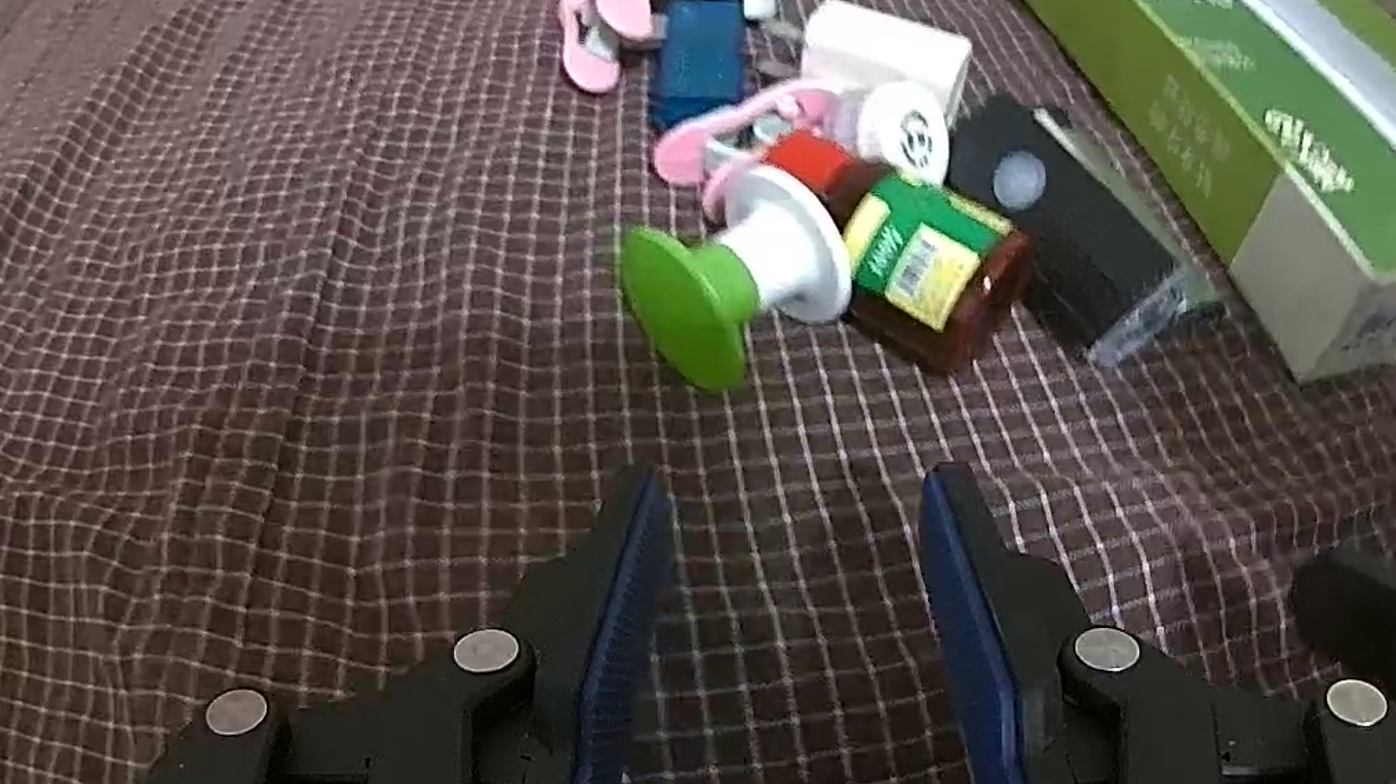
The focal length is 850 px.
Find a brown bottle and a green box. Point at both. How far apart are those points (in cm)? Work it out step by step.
Brown bottle: at (938, 268), depth ≈ 15.2 cm
Green box: at (1375, 211), depth ≈ 22.3 cm
Gap across the image ≈ 16.1 cm
Depth gap = 22.3 - 15.2 = 7.1 cm
Straight-line distance = sqrt(gap across the image^2 + depth gap^2) = sqrt(16.1^2 + 7.1^2) = 17.6 cm
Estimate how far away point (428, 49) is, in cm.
23.5
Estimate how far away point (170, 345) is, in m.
0.15
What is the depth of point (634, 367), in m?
0.16
